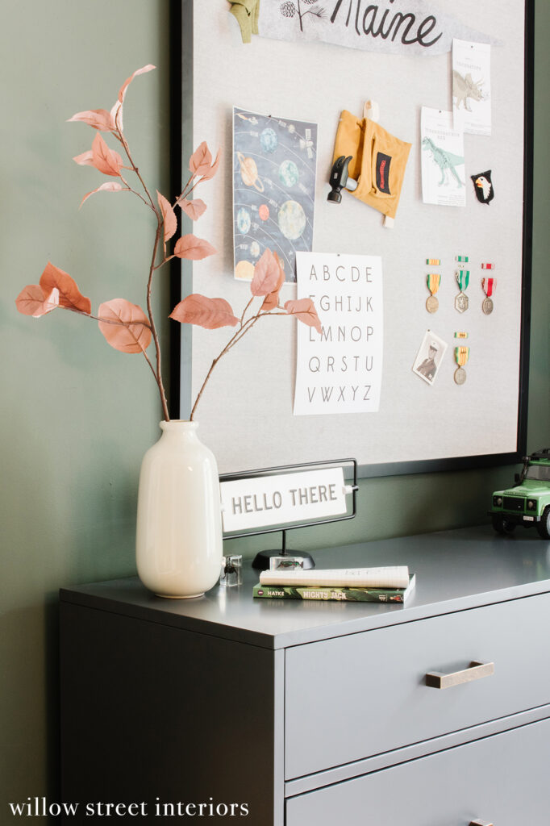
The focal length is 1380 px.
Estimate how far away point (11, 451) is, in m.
1.896
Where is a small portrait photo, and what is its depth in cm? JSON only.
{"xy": [430, 356], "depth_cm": 236.0}
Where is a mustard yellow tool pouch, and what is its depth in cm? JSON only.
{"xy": [372, 161], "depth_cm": 224.5}
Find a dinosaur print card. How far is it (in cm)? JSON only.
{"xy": [442, 160], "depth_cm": 236.2}
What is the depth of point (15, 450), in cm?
190.0
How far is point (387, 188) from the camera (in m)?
2.276
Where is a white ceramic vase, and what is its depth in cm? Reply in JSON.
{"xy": [178, 515], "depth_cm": 184.5}
